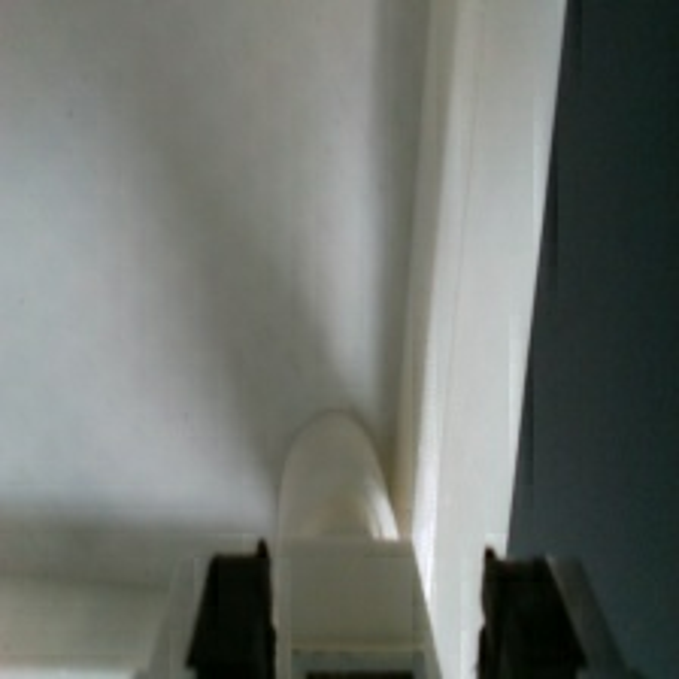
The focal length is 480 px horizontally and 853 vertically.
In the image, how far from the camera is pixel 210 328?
5.66 inches

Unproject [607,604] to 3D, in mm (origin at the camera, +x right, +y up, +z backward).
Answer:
(95, -55, -174)

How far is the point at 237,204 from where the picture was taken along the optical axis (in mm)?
140

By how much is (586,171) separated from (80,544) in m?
0.171

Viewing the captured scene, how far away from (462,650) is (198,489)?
3.33 inches

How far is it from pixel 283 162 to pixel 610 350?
114 mm

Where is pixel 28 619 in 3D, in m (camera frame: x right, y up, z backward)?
(-0.088, -0.045, -0.134)

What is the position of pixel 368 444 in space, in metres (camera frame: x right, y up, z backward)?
(0.008, -0.019, -0.150)

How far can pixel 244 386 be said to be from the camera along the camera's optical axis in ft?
0.482

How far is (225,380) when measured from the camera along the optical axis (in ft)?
0.479

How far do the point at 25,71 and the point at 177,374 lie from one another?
6.1cm

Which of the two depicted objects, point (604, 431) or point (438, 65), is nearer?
point (438, 65)

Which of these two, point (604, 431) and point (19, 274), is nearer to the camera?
point (19, 274)

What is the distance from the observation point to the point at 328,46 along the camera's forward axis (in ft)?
0.453

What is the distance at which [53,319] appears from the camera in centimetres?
13.8

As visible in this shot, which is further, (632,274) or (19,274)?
(632,274)

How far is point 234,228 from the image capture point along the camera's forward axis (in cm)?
14.1

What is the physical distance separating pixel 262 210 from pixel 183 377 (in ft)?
0.122

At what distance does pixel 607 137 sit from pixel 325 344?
0.097 metres

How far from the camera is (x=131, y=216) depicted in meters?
0.137

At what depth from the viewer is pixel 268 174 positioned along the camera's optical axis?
140 mm
